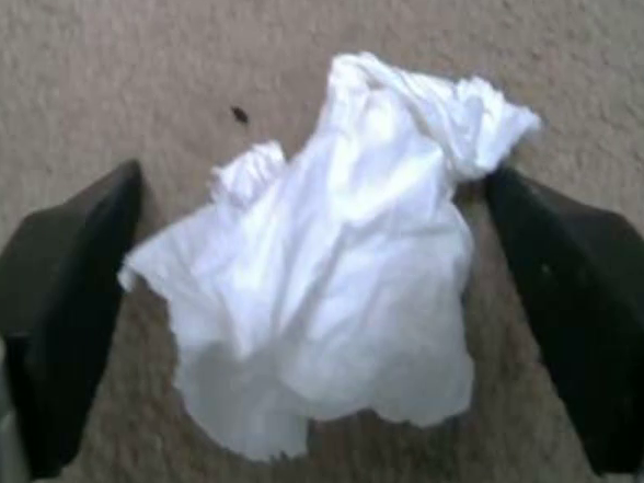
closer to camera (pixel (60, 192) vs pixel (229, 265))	Pixel (229, 265).
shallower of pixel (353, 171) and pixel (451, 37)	Pixel (353, 171).
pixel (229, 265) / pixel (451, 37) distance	7.4 centimetres.
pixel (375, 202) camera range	9.9 centimetres.
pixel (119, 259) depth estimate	11.0 centimetres.
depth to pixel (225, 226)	10.1 centimetres.
